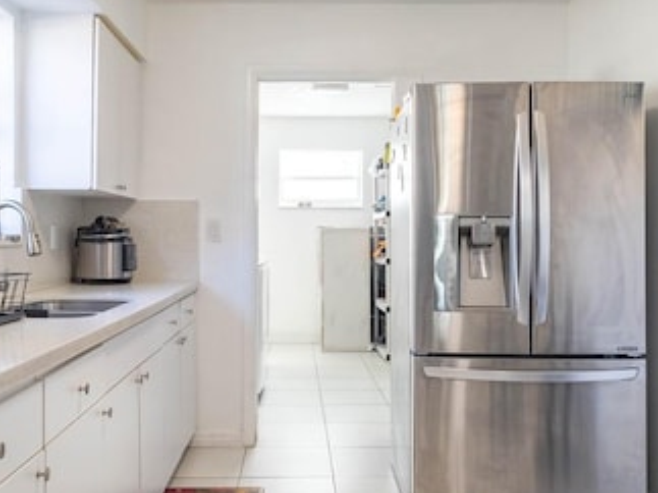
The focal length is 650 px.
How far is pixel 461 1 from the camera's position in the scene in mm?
3551

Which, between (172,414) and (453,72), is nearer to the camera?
(172,414)

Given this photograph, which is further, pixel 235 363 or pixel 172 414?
pixel 235 363

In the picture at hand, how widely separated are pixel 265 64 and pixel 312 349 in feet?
12.3

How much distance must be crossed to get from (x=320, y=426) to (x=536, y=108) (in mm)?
2352

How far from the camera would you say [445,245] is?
8.47ft

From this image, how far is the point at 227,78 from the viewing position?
3600mm

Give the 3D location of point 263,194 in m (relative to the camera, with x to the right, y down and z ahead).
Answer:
(-0.72, -0.58, 7.14)

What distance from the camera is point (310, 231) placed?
282 inches

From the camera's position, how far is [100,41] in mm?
2825

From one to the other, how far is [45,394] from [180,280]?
7.33 feet

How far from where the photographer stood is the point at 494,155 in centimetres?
255

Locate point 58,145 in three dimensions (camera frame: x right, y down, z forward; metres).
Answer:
(-1.17, -0.44, 2.78)

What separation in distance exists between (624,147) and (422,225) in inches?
33.3

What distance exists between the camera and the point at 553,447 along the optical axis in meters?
2.58

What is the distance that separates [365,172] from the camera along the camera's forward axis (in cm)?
720

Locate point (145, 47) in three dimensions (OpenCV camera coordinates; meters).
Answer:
(-1.02, -1.11, 3.57)

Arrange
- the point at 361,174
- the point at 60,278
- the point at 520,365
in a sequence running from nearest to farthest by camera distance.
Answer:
the point at 520,365
the point at 60,278
the point at 361,174

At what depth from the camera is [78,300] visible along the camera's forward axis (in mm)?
2481

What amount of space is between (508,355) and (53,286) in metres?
2.10

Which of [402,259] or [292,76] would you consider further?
[292,76]

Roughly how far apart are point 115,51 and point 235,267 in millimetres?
1286

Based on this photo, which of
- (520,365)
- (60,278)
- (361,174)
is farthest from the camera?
(361,174)
